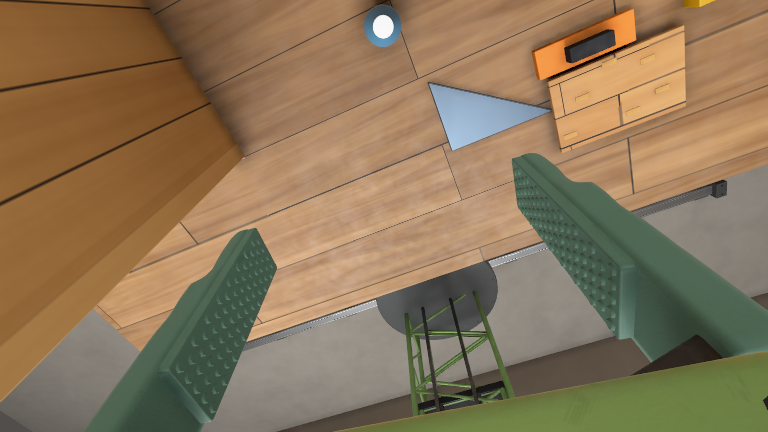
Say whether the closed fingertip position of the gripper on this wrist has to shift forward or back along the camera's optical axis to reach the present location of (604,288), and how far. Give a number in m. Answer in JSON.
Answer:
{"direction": "back", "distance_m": 0.063}

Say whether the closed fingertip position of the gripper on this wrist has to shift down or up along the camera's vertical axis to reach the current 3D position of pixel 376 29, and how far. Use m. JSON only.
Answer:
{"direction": "up", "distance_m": 0.249}

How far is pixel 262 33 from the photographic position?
59.1 centimetres

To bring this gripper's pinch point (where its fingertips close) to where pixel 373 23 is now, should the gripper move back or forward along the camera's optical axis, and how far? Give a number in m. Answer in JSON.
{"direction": "forward", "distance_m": 0.326}

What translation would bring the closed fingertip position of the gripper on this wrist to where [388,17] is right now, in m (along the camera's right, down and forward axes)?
(0.005, -0.262, 0.323)

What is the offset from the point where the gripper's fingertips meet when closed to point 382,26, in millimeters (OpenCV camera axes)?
(-3, -252, 327)

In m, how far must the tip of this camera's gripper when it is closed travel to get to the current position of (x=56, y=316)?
0.32

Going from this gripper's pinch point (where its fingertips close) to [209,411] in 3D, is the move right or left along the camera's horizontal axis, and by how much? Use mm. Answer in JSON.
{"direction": "left", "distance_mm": 48}

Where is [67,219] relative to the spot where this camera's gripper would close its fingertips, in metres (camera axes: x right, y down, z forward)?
(-0.293, 0.003, 0.183)

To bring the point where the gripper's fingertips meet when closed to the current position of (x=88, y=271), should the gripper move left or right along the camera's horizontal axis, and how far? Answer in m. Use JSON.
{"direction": "left", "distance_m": 0.274}

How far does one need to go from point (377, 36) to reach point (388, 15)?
0.03 meters

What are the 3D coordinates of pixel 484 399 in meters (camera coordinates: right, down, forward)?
(0.297, 0.542, 1.052)

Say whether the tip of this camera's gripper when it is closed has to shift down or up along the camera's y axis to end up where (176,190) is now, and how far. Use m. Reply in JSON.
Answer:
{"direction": "up", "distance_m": 0.035}

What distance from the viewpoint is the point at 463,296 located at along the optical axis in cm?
143.5

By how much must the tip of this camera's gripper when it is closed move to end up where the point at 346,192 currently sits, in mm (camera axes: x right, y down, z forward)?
(-77, -49, 585)

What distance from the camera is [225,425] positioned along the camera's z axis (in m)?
2.26

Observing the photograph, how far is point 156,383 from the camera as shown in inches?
3.39

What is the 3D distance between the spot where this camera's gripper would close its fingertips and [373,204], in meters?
0.60

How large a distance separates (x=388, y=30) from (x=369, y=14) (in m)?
0.06
